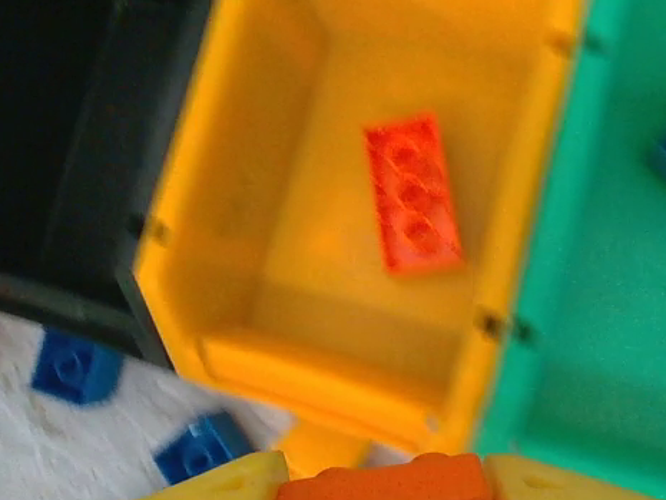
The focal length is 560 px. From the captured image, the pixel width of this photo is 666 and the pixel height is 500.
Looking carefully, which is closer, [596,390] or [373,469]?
[373,469]

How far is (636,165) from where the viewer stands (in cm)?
22.3

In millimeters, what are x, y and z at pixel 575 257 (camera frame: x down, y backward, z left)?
(3, -225, -101)

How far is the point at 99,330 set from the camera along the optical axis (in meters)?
0.245

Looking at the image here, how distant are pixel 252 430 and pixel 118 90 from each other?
185 millimetres

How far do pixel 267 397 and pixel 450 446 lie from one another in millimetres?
75

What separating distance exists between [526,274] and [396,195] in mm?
84

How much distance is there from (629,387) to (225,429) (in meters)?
0.170

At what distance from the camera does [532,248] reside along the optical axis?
0.159 meters

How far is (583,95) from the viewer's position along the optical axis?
0.161 m

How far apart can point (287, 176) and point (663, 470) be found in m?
0.193

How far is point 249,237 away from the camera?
24.1 cm

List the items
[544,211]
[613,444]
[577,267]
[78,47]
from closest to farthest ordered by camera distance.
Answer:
[544,211]
[613,444]
[577,267]
[78,47]

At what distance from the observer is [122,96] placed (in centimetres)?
29.9

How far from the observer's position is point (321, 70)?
0.872 ft

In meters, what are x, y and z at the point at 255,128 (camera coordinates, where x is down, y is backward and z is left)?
(-0.047, -0.223, 0.030)

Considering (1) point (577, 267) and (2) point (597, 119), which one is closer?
(2) point (597, 119)

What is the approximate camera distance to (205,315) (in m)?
0.223

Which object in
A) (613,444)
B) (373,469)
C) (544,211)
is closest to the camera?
(373,469)

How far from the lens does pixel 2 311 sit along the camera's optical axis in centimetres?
26.5

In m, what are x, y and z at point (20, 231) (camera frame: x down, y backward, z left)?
(-0.009, -0.285, 0.151)

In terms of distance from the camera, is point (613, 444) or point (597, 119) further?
point (613, 444)

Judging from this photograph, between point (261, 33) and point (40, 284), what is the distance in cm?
14.1
